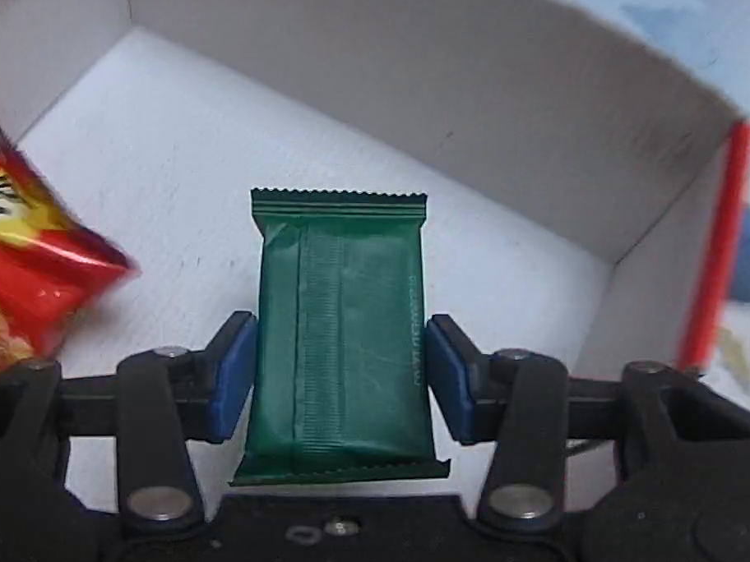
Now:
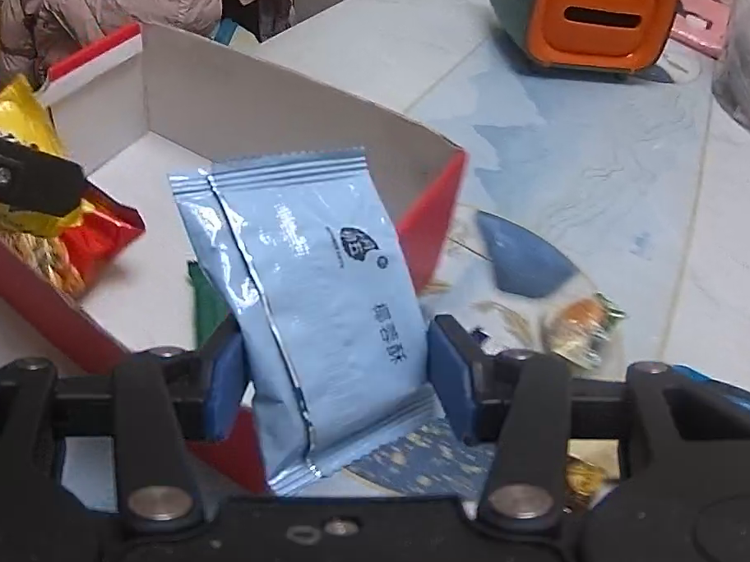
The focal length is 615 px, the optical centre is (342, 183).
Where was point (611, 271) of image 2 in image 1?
out of view
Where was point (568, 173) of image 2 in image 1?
[747, 88]
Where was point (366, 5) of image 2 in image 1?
out of view
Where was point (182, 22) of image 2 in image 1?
out of view
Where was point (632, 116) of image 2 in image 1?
out of view
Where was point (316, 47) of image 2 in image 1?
out of view
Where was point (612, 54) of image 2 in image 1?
out of view
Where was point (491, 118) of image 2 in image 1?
out of view
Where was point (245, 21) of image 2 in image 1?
out of view
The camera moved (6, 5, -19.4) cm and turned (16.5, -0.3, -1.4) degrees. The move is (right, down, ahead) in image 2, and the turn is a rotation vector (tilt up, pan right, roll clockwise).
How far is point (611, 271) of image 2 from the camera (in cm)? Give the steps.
Match in image 1: out of view, so can't triangulate
Depth by eye ≈ 43.8 cm
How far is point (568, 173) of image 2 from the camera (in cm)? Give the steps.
Match in image 1: (747, 88)
Lens distortion: too large to triangulate
Depth by eye ≈ 52.4 cm
